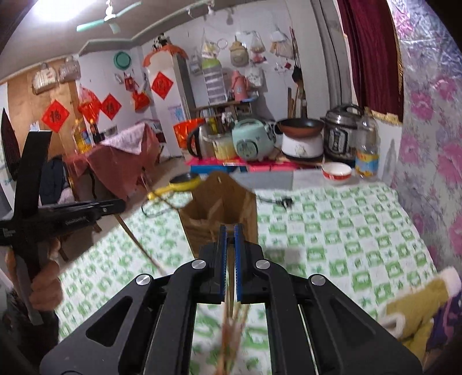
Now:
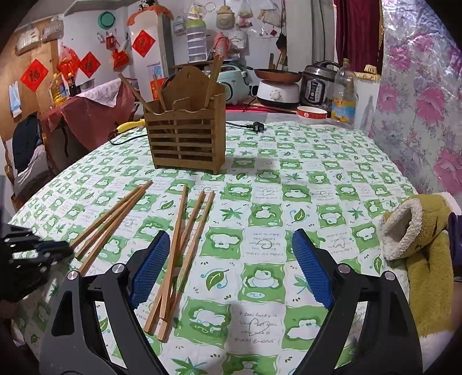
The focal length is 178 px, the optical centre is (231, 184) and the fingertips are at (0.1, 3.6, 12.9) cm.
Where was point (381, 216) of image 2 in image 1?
[385, 303]
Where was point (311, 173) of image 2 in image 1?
[333, 263]
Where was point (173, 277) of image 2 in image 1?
[225, 361]
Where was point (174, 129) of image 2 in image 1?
[211, 236]
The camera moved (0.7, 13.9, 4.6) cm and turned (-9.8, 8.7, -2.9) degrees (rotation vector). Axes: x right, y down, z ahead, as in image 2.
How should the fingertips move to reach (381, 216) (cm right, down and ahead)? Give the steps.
In image 1: (385, 303)
Lens distortion: too large to triangulate
Depth ~ 19.9 cm
Right of the camera ~ 23.2 cm
Down from the camera ~ 4.9 cm
From the fingertips = (right, down, depth) - fingertips = (23.2, 4.9, 19.9) - (0.1, 3.6, 12.9) = (23.1, 1.3, 7.0) cm
Is that point where the fingertips would close? no
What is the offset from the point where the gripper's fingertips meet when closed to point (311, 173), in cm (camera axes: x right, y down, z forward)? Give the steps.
In image 1: (333, 263)
Lens distortion: too large to triangulate
Depth ~ 30.4 cm
Right of the camera ~ 14.8 cm
Down from the camera ~ -2.0 cm
From the fingertips = (right, down, depth) - fingertips = (14.8, -2.0, 30.4) - (0.1, 3.6, 12.9) = (14.7, -5.6, 17.5) cm
Is that point where the fingertips would close? no
